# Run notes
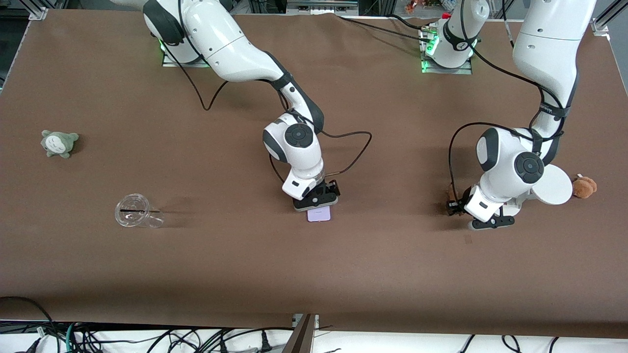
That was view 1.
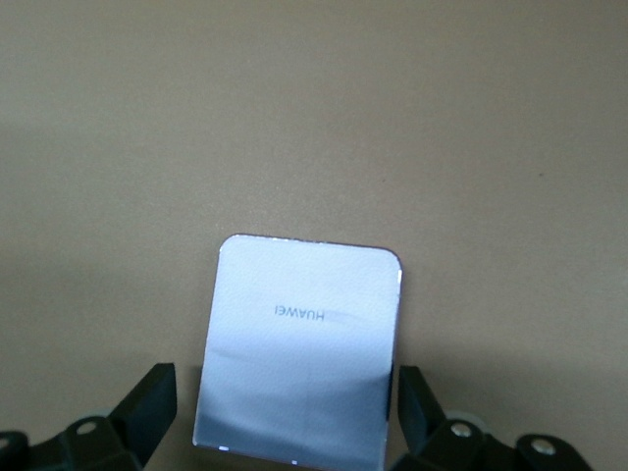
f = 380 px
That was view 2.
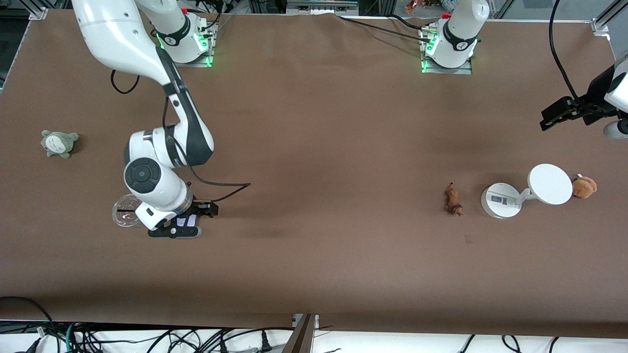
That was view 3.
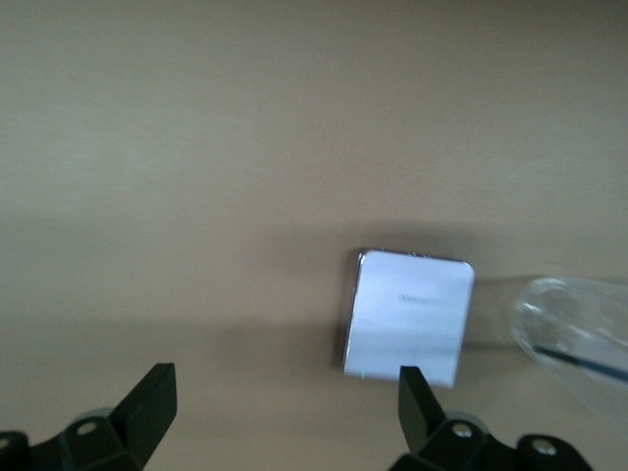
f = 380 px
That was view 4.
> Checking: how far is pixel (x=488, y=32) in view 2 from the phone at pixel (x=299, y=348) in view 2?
170 mm.
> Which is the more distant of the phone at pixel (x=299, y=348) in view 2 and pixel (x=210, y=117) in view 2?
Pixel (x=210, y=117) in view 2.
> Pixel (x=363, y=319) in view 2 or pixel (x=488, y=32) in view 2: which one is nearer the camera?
Pixel (x=363, y=319) in view 2.
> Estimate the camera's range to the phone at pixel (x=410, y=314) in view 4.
253 mm.
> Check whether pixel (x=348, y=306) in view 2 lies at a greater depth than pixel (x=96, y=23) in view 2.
No.
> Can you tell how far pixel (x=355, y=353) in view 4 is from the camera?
253 mm.
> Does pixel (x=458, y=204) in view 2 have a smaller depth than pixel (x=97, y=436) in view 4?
No.
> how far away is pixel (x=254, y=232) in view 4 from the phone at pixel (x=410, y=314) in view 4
118 mm.
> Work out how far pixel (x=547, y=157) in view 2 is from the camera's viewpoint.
168 mm.
